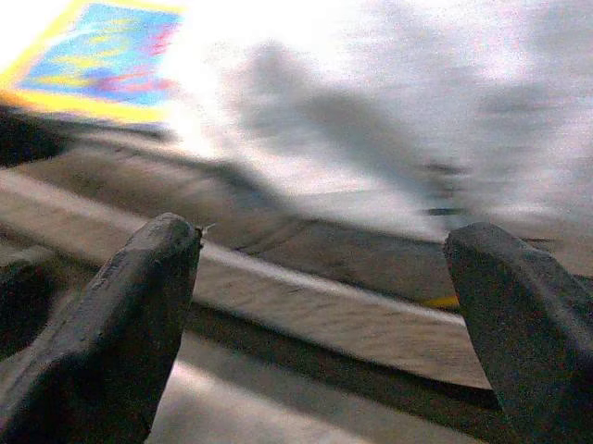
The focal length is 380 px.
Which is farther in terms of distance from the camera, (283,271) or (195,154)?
(283,271)

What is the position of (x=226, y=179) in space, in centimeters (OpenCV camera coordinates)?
(-4.3, -2.5, 23.7)

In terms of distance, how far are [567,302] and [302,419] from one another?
1.784 feet

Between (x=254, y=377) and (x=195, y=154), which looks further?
(x=254, y=377)

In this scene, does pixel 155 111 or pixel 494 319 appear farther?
pixel 155 111

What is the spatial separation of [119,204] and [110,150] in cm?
4.6

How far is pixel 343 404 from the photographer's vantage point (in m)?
0.542

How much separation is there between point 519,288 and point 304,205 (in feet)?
0.451

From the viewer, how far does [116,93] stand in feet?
0.910

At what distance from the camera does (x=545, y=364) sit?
0.208 feet

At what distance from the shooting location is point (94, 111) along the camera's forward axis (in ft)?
0.879

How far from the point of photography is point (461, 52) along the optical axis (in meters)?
0.122

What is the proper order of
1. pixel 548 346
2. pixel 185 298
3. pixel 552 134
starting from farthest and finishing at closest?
pixel 552 134 > pixel 185 298 > pixel 548 346

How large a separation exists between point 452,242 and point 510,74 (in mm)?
60

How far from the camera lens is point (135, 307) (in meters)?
0.062

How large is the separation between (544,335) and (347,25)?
0.125m

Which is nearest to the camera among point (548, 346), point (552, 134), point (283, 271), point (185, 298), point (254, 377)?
point (548, 346)

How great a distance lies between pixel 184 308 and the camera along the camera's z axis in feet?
0.289

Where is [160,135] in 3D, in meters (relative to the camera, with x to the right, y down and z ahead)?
(-0.091, -0.057, 0.254)

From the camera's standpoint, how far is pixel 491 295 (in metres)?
0.080

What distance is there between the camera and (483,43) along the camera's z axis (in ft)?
0.387

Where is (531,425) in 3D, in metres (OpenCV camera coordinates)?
(0.042, 0.037, 0.068)

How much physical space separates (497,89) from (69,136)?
27.2 centimetres
